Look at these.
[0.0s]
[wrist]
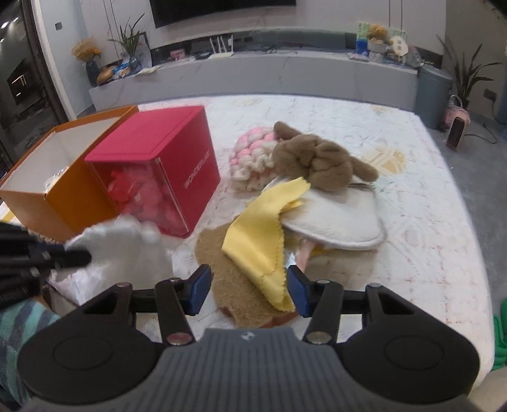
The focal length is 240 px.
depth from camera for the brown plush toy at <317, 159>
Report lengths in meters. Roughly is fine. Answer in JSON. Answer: {"answer_m": 0.23}
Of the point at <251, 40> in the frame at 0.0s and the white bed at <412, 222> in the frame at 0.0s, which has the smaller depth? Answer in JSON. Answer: {"answer": "white bed at <412, 222> in the frame at 0.0s"}
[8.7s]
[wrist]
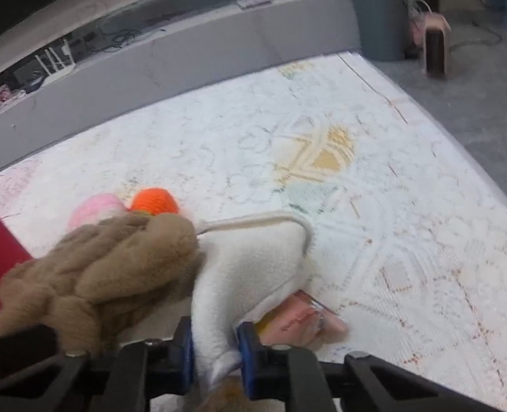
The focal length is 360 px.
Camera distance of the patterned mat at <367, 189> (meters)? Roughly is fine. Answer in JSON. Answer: {"answer_m": 0.30}
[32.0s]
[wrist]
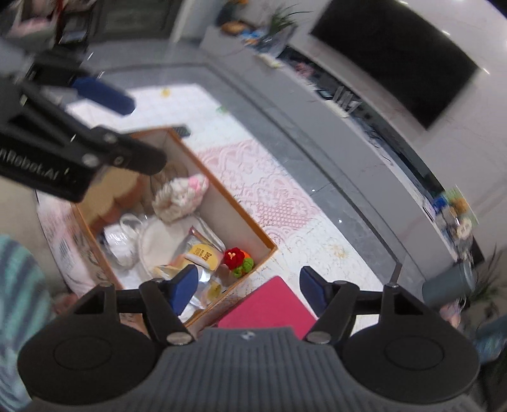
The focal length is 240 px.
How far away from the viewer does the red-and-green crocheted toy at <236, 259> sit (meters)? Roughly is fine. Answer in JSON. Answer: {"answer_m": 0.38}
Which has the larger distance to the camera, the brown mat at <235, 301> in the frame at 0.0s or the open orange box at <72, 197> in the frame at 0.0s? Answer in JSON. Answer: {"answer": "open orange box"}
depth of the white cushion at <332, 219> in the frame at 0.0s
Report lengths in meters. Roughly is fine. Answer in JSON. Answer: {"answer_m": 0.19}
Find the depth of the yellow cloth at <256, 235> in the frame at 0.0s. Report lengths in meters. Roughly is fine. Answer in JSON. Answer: {"answer_m": 0.20}
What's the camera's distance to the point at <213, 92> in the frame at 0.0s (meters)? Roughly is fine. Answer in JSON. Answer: {"answer_m": 1.79}
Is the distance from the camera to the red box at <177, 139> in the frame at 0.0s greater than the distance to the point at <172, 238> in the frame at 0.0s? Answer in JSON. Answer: {"answer": false}
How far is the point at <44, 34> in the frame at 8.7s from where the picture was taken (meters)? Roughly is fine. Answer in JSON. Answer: {"answer_m": 1.59}
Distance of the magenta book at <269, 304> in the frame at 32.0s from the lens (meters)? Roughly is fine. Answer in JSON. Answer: {"answer_m": 0.30}
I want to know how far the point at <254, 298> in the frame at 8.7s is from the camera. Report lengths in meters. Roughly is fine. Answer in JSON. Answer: {"answer_m": 0.16}
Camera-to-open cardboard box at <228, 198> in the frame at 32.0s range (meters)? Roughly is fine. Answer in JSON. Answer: {"answer_m": 0.39}
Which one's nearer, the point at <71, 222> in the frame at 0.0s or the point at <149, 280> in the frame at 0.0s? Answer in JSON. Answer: {"answer": "point at <149, 280> in the frame at 0.0s"}
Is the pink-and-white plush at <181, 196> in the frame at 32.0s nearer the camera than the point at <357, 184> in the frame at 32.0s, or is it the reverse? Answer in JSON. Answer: {"answer": "pink-and-white plush at <181, 196> in the frame at 32.0s"}
